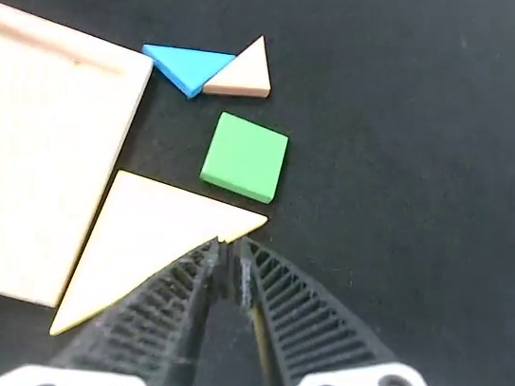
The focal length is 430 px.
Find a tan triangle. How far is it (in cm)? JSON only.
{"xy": [245, 74], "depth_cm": 21.3}
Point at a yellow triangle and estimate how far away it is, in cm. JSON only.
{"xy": [148, 234], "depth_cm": 18.1}
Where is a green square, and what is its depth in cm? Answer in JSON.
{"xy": [245, 156], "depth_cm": 19.5}
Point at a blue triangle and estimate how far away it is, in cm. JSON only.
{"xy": [186, 64], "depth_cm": 20.7}
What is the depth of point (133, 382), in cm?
7.4
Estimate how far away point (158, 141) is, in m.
0.198
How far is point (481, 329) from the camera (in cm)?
20.7
